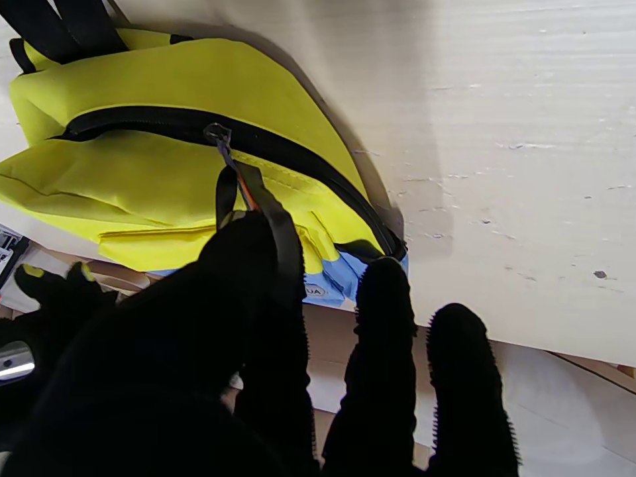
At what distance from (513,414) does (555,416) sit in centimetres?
5.8

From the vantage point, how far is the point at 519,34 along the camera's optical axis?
16.2cm

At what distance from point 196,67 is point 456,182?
18.2 cm

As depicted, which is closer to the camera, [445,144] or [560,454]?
[445,144]

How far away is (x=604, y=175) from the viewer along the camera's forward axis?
220 millimetres

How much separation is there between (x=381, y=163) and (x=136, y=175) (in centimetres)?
16.1

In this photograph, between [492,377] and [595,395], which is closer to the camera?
[492,377]

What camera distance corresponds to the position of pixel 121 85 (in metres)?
0.176

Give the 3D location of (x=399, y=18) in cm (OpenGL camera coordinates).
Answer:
(3.6, 9.9, -16.8)

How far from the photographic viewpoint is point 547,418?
55.9cm

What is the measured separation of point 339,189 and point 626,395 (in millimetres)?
618

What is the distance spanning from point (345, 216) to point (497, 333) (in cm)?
39.3

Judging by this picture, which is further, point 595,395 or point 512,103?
point 595,395

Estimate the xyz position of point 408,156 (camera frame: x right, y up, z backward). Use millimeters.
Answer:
(59, 55, -248)

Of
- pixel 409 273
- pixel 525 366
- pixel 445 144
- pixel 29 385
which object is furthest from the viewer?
pixel 525 366

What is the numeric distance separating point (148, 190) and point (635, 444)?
0.710 metres

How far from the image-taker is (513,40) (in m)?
0.165

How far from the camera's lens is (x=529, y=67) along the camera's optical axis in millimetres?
174

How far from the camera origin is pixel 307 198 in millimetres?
246

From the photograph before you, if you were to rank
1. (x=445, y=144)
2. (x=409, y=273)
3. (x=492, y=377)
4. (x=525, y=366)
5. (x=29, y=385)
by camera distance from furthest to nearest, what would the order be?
(x=525, y=366)
(x=409, y=273)
(x=445, y=144)
(x=29, y=385)
(x=492, y=377)

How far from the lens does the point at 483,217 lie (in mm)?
289

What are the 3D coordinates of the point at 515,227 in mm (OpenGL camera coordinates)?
(150, 8, -289)

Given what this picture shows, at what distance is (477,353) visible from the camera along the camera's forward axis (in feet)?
0.369
